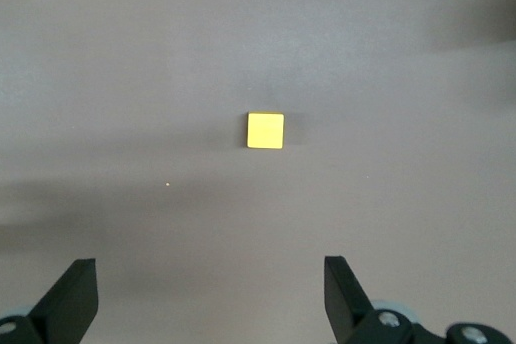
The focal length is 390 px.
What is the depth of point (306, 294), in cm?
61.8
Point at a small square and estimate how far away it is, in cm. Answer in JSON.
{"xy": [264, 126], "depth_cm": 54.6}
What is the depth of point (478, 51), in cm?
57.1
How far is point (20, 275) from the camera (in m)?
0.631
